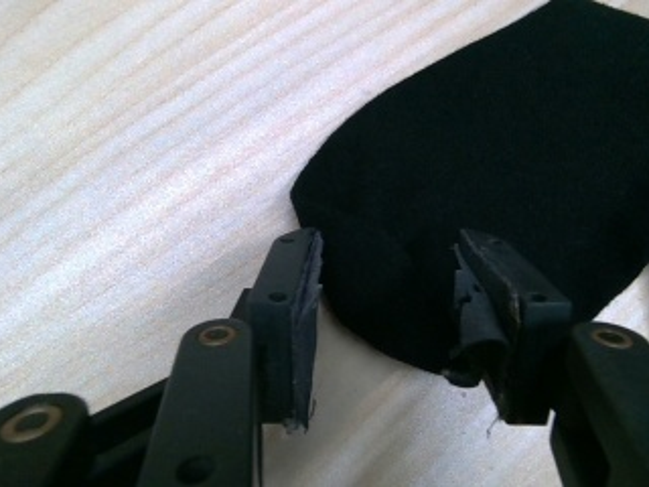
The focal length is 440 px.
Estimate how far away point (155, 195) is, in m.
0.112
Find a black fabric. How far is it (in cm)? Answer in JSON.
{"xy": [574, 138], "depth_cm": 13.3}
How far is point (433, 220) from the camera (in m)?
0.104
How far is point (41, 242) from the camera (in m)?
0.105
